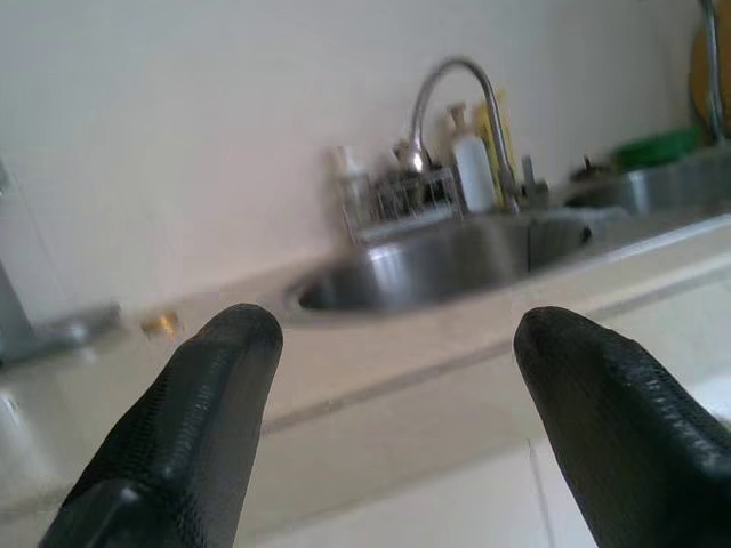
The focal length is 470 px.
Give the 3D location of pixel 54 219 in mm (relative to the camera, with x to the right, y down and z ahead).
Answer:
(-538, -90, 797)

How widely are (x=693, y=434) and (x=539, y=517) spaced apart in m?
0.340

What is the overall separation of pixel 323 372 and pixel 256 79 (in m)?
0.640

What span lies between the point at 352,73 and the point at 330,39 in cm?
6.8

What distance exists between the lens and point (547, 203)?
77.9 centimetres

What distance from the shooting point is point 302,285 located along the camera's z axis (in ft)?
2.166

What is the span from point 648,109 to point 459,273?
53.5cm

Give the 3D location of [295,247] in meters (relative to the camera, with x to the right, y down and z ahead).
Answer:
(-0.132, -0.046, 0.851)

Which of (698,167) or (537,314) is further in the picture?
(698,167)

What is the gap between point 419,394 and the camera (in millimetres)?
301

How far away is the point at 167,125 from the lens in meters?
0.805

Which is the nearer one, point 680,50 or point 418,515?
point 418,515

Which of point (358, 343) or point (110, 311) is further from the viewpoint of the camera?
point (110, 311)

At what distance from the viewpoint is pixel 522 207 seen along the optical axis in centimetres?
78.1

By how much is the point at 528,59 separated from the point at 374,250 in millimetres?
469

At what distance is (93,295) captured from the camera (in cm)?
81.5

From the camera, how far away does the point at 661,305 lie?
0.319 metres

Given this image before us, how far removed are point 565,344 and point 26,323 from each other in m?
0.894

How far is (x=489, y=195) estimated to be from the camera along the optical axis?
32.32 inches

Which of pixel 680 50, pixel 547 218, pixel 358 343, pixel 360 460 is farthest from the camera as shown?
pixel 680 50

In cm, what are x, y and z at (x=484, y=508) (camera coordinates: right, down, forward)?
(8.4, 16.9, 33.2)

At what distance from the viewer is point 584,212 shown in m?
0.616

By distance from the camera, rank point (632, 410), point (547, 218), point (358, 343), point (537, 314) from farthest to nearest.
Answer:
point (547, 218) > point (358, 343) > point (537, 314) > point (632, 410)
